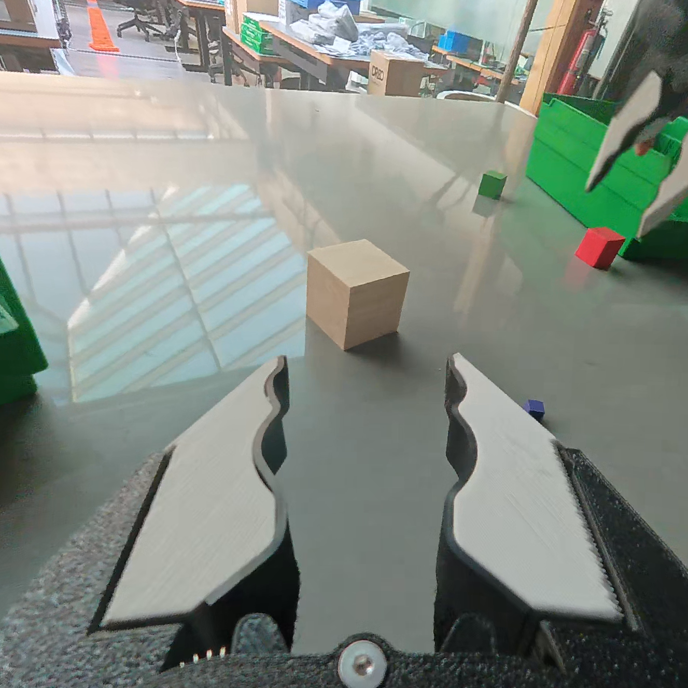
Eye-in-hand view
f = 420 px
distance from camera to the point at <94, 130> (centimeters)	58.9
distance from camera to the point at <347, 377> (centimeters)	27.5
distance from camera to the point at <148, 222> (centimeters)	41.6
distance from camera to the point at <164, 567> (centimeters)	6.6
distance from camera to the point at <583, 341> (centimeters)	33.5
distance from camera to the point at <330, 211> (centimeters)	48.3
